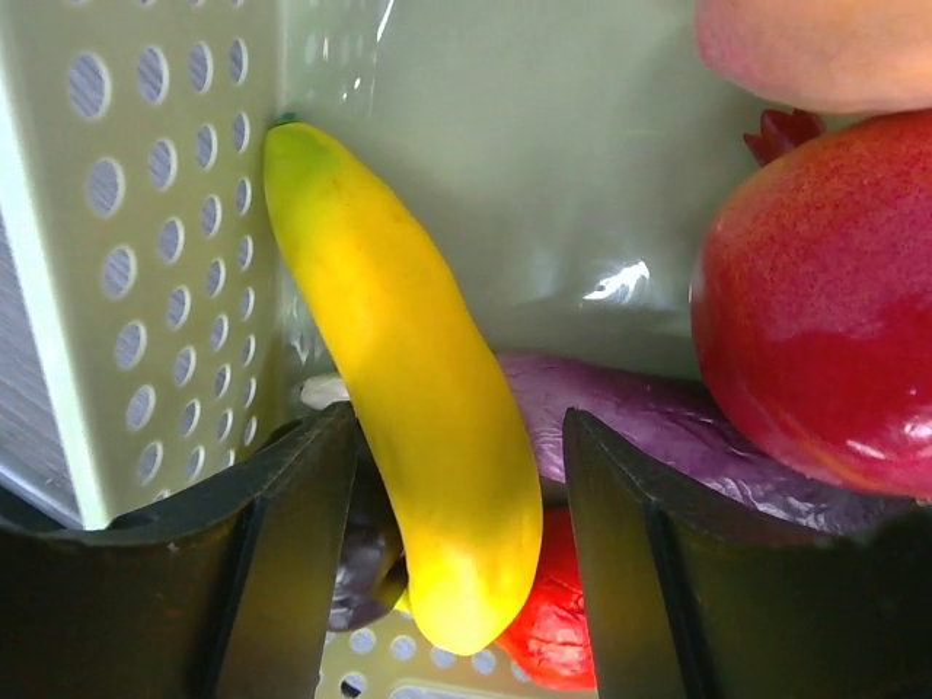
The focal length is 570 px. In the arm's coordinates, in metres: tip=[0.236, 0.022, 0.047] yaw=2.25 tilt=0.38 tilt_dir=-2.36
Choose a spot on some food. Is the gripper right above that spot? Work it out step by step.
Food: pixel (434, 407)
Where the gripper would land: (457, 416)
Offset right in the image ≈ -0.005 m
Offset up in the image ≈ 0.013 m
Image right, in the arm's axes = (cos(yaw), sin(yaw)) = (cos(2.25), sin(2.25)) = (-0.628, 0.778)
Image up, in the arm's axes = (-sin(yaw), cos(yaw)) = (-0.778, -0.628)
Move = offset right × image right + offset up × image up = -0.005 × (-0.628, 0.778) + 0.013 × (-0.778, -0.628) = (-0.007, -0.012) m
Target = tip + move = (0.236, 0.022) + (-0.007, -0.012) = (0.229, 0.010) m
Length of the move = √((-0.007)² + (-0.012)²) = 0.014 m
Lined up (within 0.02 m)? 0.014 < 0.02, so yes
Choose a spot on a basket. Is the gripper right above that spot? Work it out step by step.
Basket: pixel (558, 139)
Where the gripper would land: (457, 416)
Offset right in the image ≈ 0.023 m
Offset up in the image ≈ 0.065 m
Image right, in the arm's axes = (cos(yaw), sin(yaw)) = (cos(2.25), sin(2.25)) = (-0.628, 0.778)
Image up, in the arm's axes = (-sin(yaw), cos(yaw)) = (-0.778, -0.628)
Move = offset right × image right + offset up × image up = 0.023 × (-0.628, 0.778) + 0.065 × (-0.778, -0.628) = (-0.065, -0.023) m
Target = tip + move = (0.236, 0.022) + (-0.065, -0.023) = (0.171, -0.001) m
Length of the move = √((-0.065)² + (-0.023)²) = 0.069 m
Lined up (within 0.02 m)? 0.069 ≥ 0.02, so no
